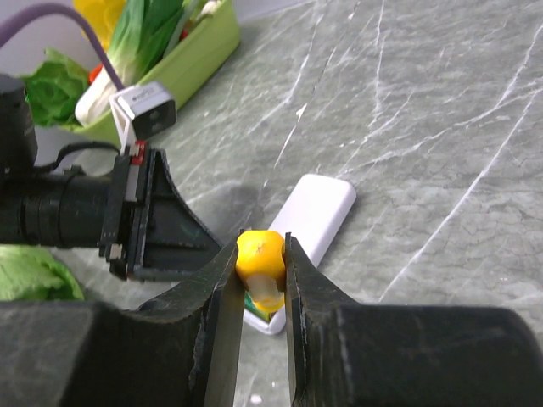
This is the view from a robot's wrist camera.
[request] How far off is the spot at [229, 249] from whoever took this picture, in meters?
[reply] Looks like 0.124 m.
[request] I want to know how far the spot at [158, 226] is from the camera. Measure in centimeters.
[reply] Depth: 25.4 cm.
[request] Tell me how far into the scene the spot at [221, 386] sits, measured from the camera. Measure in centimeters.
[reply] Close to 9.5 cm.
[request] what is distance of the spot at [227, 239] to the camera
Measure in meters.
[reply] The spot at [227, 239] sits about 0.323 m away.
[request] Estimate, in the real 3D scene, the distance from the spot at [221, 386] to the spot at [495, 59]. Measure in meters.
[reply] Around 0.346 m, point to point.
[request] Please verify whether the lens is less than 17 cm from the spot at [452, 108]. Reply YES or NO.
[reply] NO
